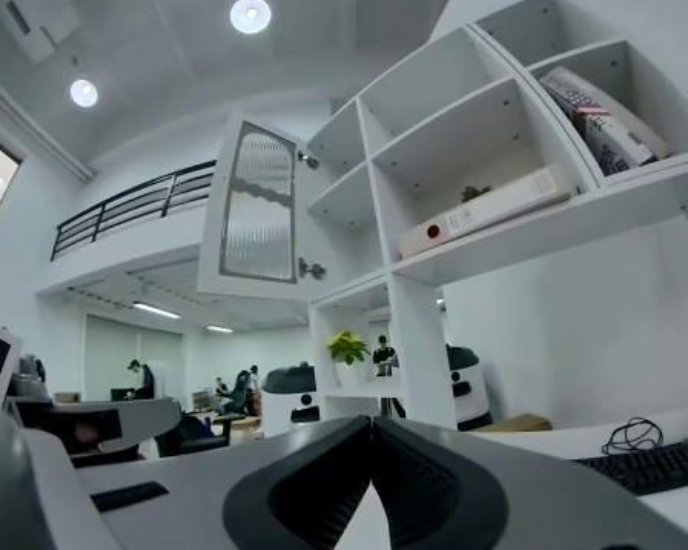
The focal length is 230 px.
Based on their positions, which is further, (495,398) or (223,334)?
(223,334)

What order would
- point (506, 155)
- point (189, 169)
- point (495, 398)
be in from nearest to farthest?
point (506, 155) → point (495, 398) → point (189, 169)

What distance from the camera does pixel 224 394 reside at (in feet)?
18.222

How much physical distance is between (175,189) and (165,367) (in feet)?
15.783

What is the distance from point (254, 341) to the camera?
610.1 cm

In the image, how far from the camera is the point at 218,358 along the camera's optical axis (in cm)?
595.4

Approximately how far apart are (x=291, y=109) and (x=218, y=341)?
5.870 m

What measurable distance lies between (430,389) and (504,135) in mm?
669

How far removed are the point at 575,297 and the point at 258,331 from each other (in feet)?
21.693

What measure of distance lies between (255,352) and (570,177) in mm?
6757

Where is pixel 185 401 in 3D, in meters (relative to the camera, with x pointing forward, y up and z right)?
(5.186, -3.244, -4.408)

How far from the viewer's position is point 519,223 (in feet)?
1.028

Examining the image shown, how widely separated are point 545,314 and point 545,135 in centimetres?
78.9

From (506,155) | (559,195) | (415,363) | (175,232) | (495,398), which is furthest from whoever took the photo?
(175,232)

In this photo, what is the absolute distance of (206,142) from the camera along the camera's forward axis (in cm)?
323.0

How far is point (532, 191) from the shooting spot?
0.291 metres

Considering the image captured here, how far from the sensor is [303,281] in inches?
26.61

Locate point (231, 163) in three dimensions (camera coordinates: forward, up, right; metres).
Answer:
(0.644, 0.332, -0.335)

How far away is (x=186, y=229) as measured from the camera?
2420mm

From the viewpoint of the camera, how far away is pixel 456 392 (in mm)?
1036

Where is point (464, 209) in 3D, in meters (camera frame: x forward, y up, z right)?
(0.380, 0.122, 0.212)

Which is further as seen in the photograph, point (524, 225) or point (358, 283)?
point (358, 283)

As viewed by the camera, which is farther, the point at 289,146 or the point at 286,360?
the point at 286,360
